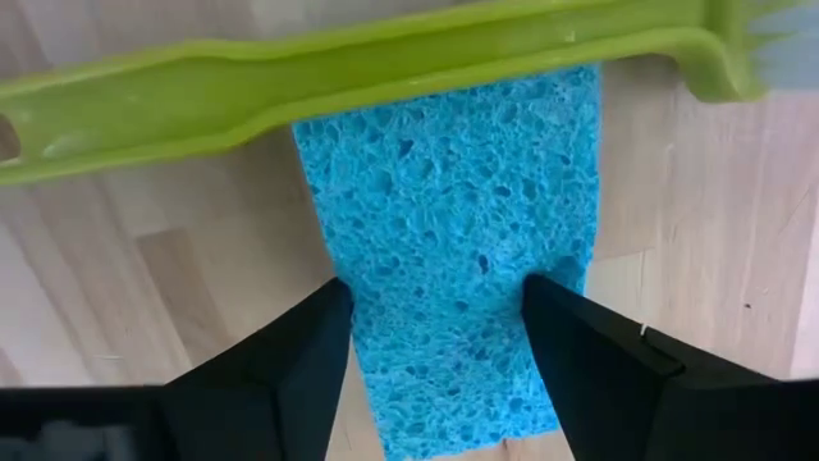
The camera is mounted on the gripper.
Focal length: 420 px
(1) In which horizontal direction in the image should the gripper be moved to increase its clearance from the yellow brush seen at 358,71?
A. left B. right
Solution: B.
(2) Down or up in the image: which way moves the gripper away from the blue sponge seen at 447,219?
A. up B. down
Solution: B.
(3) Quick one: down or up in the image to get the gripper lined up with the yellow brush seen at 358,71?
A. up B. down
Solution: A.
